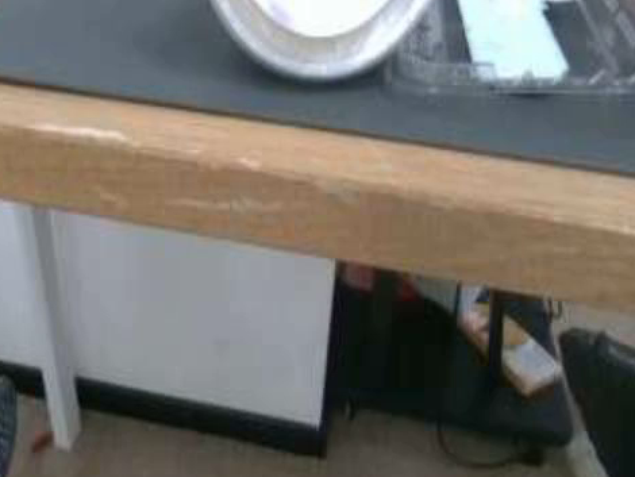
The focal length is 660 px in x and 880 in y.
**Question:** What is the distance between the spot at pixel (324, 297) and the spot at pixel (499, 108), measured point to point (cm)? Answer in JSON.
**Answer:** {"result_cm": 77.4}

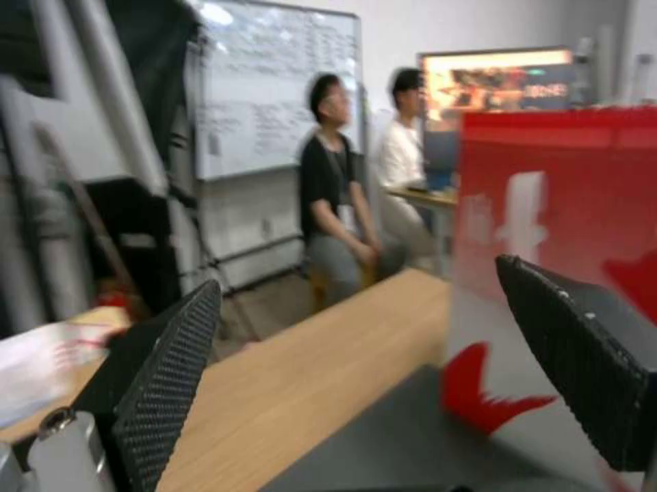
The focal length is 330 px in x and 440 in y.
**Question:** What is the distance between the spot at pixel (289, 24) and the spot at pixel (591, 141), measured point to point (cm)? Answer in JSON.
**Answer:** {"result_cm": 253.7}

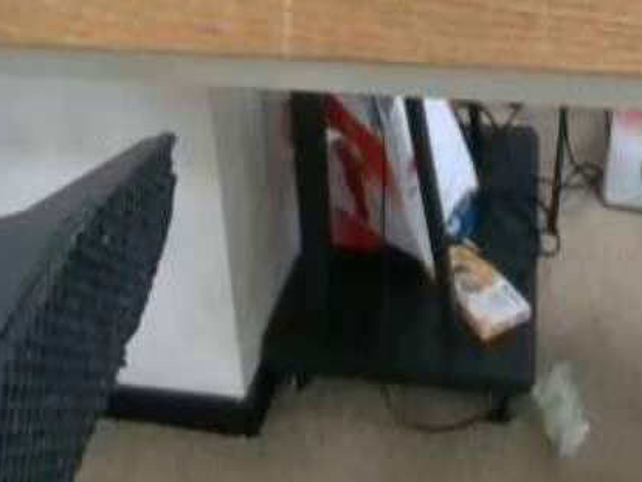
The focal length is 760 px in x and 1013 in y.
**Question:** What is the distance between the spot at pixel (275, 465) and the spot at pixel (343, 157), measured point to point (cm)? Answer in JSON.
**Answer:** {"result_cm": 39.4}

